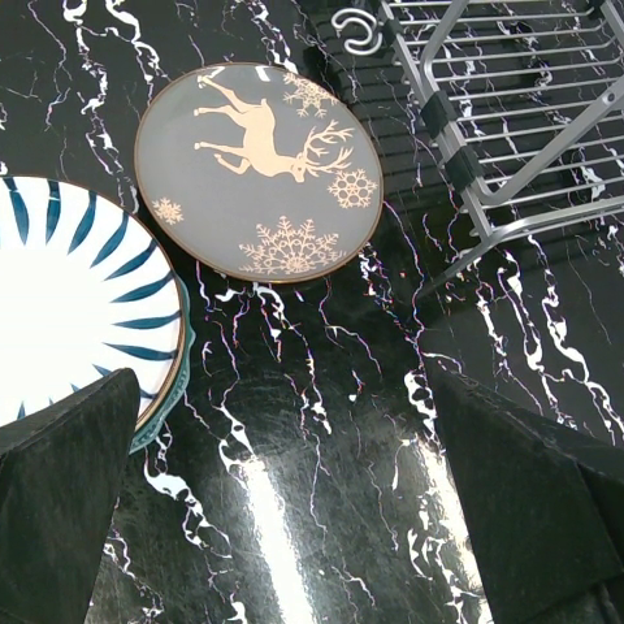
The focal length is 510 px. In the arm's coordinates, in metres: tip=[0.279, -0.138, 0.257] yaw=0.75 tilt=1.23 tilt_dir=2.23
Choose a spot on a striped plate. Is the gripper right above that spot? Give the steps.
Striped plate: pixel (25, 289)
Spot straight below the gripper: (207, 452)
Gap right in the picture ≈ -0.132 m
Gap up in the picture ≈ 0.097 m
Picture right, in the arm's axes = (cos(yaw), sin(yaw)) = (cos(0.75), sin(0.75)) = (0.732, 0.682)
Picture up, in the arm's axes = (-sin(yaw), cos(yaw)) = (-0.682, 0.732)
Move = gap right × picture right + gap up × picture up = -0.132 × (0.732, 0.682) + 0.097 × (-0.682, 0.732) = (-0.163, -0.019) m
Goal = tip + move = (0.279, -0.138) + (-0.163, -0.019) = (0.116, -0.157) m
Distance to move = √((-0.163)² + (-0.019)²) = 0.164 m
Lined up (within 0.02 m)? 0.164 ≥ 0.02, so no
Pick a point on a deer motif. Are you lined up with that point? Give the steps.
Deer motif: pixel (259, 155)
Spot straight below the gripper: (207, 452)
Gap right in the picture ≈ 0.026 m
Gap up in the picture ≈ 0.252 m
Picture right, in the arm's axes = (cos(yaw), sin(yaw)) = (cos(0.75), sin(0.75)) = (0.732, 0.682)
Picture up, in the arm's axes = (-sin(yaw), cos(yaw)) = (-0.682, 0.732)
Move = gap right × picture right + gap up × picture up = 0.026 × (0.732, 0.682) + 0.252 × (-0.682, 0.732) = (-0.153, 0.202) m
Goal = tip + move = (0.279, -0.138) + (-0.153, 0.202) = (0.126, 0.064) m
Distance to move = √((-0.153)² + 0.202²) = 0.253 m
Lined up (within 0.02 m)? 0.253 ≥ 0.02, so no
